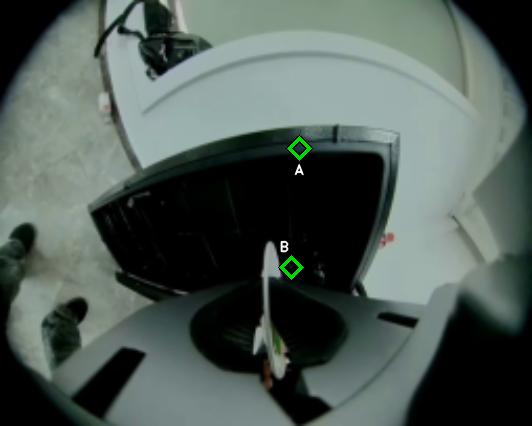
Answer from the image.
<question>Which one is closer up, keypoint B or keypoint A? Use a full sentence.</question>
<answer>Between keypoint A and keypoint B, the nearer to the camera turns out to be keypoint A.</answer>
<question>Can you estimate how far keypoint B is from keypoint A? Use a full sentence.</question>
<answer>Keypoint B lies at a distance from keypoint A of about 33 cm.</answer>
